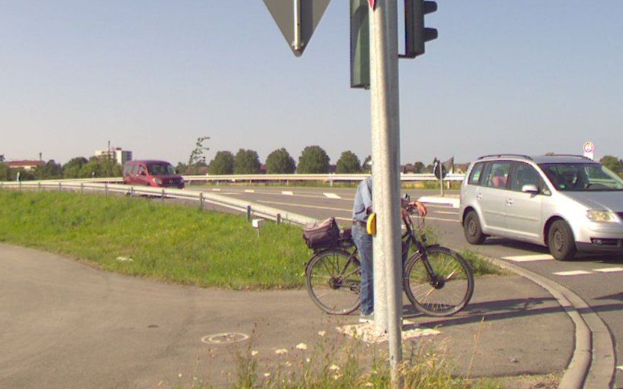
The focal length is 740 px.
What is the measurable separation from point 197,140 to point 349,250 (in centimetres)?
5639

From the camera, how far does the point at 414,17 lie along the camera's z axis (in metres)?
7.33

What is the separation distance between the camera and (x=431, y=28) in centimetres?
737

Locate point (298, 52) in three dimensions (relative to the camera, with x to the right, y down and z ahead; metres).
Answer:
(-0.14, -1.35, 7.32)

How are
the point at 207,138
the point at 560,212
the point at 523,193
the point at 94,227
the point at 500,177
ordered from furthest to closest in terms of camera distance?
the point at 207,138, the point at 94,227, the point at 500,177, the point at 523,193, the point at 560,212

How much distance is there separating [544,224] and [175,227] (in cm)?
1241

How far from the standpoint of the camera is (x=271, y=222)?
18632 mm

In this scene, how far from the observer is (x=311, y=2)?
7332 millimetres

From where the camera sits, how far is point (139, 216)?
25801 millimetres

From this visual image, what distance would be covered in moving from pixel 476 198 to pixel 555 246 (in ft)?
7.97

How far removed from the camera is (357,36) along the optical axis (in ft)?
24.5

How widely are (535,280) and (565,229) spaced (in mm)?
2551

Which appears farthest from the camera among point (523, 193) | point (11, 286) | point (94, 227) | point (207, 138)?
point (207, 138)

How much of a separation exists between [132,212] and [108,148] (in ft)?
163

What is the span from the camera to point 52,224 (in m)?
32.1

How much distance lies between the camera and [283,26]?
742 centimetres

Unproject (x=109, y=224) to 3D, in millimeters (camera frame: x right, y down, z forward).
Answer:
(-7569, 1083, 27267)

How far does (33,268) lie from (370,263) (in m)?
8.73

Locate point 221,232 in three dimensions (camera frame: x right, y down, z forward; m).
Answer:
(-2.37, 0.93, 19.15)

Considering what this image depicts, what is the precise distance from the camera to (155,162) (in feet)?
119

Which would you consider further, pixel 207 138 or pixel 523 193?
pixel 207 138

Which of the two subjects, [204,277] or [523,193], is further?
[523,193]

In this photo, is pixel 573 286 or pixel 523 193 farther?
pixel 523 193
